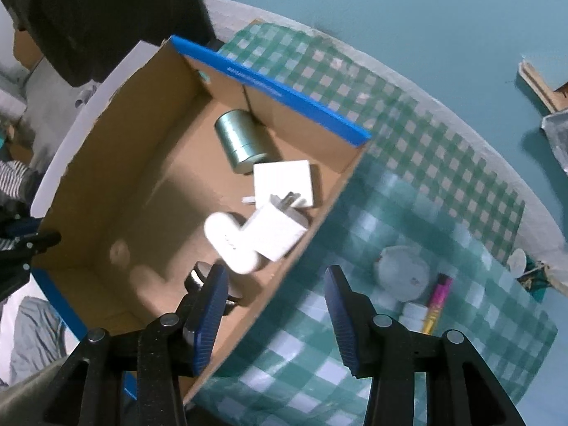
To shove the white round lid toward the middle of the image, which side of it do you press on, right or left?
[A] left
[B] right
B
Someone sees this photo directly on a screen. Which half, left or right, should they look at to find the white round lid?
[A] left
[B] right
B
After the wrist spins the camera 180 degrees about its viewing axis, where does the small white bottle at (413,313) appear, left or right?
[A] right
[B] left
B
